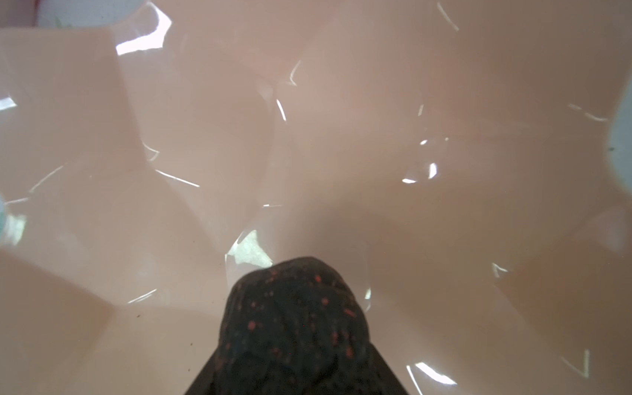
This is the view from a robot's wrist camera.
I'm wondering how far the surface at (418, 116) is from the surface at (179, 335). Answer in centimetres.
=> ~13.7 centimetres
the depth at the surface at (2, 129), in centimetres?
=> ~8.2 centimetres
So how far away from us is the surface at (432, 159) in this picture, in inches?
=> ~3.9 inches
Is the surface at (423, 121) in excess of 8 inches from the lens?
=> no
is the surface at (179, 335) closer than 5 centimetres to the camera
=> no
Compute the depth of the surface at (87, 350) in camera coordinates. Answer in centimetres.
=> ~9.3 centimetres
